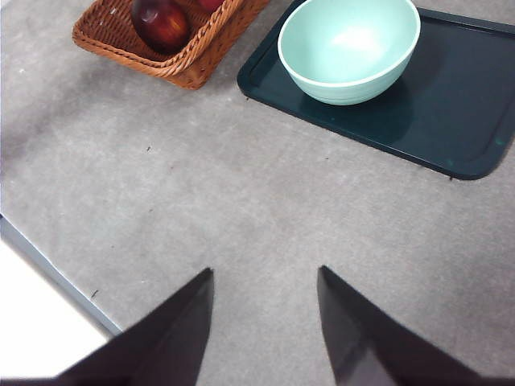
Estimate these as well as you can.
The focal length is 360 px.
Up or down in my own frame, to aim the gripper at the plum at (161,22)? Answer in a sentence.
In gripper coordinates, pointing straight at the plum at (161,22) requires the gripper to move up.
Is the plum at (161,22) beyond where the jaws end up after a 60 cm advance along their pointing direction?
no
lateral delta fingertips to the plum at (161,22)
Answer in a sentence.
Measured sideways from the fingers, the position of the plum at (161,22) is 4.5 in to the left.
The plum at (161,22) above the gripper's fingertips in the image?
Yes.
